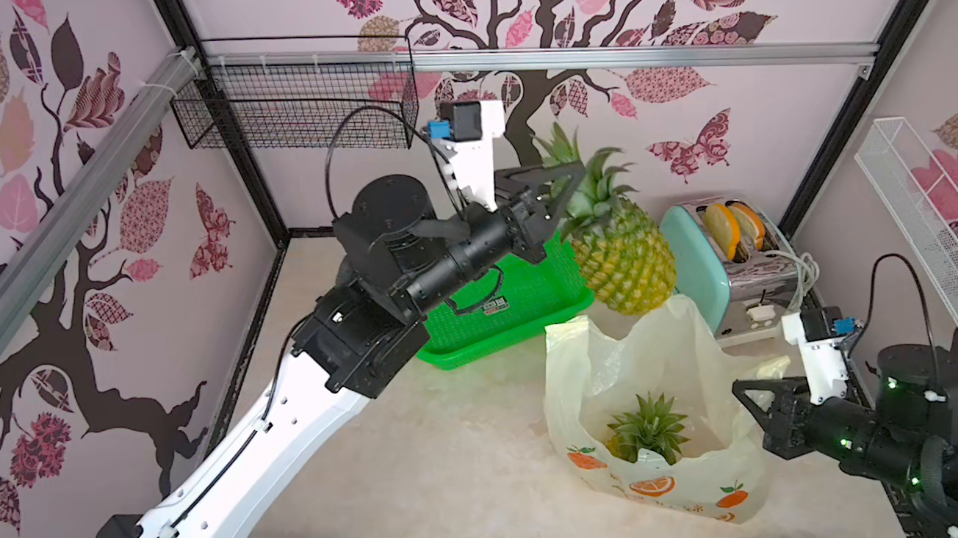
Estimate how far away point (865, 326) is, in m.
0.50
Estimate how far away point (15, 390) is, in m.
0.61
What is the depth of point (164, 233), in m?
0.86
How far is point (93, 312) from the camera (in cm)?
72.4
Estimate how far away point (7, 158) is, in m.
0.60
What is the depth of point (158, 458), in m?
0.85
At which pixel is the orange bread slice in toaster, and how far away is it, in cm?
(752, 224), 96.6 cm
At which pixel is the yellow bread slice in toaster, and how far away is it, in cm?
(721, 223), 96.5 cm
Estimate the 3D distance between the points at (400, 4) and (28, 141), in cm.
55.1
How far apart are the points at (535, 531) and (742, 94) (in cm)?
87.0
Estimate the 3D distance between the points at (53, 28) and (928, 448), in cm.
102.7
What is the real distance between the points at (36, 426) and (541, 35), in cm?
91.6
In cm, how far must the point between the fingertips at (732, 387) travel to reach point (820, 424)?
11.7
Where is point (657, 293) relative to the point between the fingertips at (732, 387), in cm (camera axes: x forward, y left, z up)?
-5.0, 10.0, 10.9
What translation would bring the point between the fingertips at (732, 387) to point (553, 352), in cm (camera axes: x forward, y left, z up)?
2.3, 20.5, 3.7
